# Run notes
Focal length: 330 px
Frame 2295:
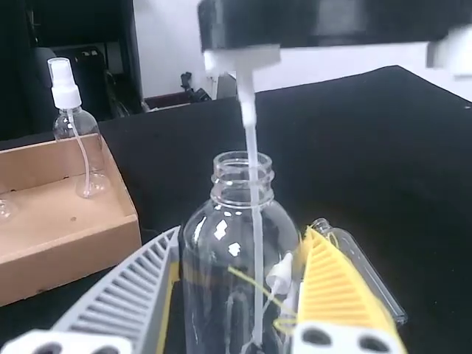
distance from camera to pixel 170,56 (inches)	72.4
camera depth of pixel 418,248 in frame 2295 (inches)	14.2
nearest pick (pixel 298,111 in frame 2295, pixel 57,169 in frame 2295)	pixel 57,169 in frame 2295
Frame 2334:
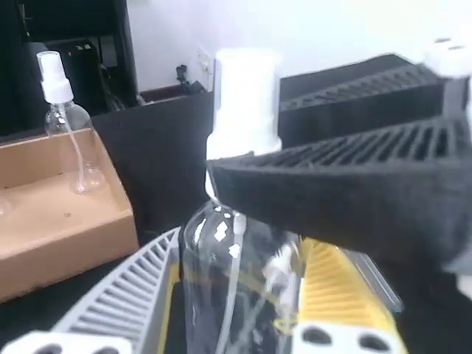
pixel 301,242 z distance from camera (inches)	4.4
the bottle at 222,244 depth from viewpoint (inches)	4.3
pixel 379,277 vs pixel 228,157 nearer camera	pixel 228,157
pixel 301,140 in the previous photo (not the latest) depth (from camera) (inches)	20.5
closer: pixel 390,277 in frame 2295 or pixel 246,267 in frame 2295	pixel 246,267 in frame 2295
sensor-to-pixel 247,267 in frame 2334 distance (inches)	4.2
